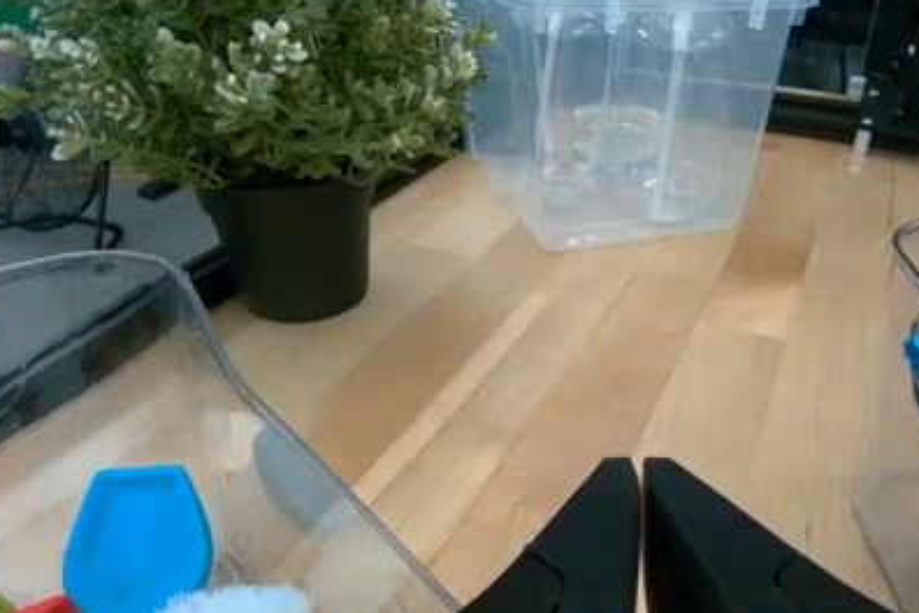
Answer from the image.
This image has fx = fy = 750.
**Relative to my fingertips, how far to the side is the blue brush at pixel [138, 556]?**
5.4 inches to the left

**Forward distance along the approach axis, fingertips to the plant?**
Approx. 7.7 inches

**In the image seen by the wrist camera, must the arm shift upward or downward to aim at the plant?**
Up

